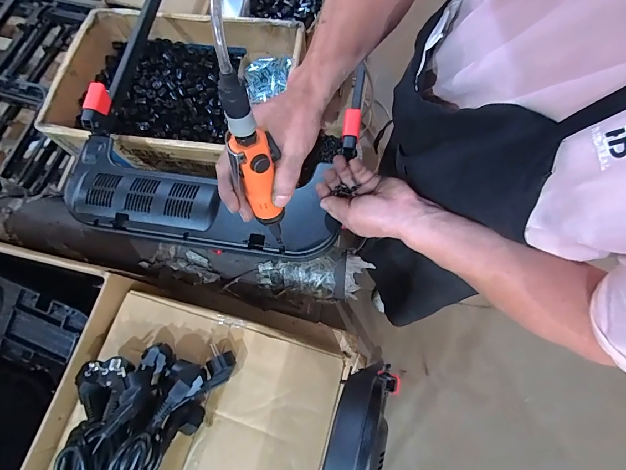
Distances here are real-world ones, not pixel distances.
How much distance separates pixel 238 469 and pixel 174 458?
8.9 cm

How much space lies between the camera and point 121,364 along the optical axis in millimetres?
427

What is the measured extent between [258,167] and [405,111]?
20.0 centimetres

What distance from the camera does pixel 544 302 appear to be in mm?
369

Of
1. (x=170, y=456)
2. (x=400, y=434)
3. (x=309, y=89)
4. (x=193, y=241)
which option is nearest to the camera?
(x=309, y=89)

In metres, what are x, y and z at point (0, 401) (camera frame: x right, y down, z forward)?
(-0.452, 0.241, 0.498)

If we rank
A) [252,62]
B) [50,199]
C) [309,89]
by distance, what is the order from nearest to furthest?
[309,89]
[50,199]
[252,62]

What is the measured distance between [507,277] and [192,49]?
862 mm

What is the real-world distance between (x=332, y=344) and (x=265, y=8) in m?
0.89

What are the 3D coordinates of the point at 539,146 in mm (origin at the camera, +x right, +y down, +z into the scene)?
(169, -66, 257)

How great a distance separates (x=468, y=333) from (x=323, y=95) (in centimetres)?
124.7

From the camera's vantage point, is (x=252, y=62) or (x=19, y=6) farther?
(x=19, y=6)

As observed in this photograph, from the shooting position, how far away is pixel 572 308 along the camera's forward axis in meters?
0.35

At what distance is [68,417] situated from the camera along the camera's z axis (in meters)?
0.47

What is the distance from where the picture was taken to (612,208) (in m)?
0.23

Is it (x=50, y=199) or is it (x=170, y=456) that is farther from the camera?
(x=50, y=199)

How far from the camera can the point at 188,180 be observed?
584 millimetres

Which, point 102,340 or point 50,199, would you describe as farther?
point 50,199

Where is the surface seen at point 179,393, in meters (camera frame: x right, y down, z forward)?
(-0.161, 0.192, 0.415)

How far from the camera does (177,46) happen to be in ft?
2.81

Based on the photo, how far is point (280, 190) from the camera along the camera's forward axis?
378 mm

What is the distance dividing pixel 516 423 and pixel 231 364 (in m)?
1.27

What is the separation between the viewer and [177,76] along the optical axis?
84.5 centimetres
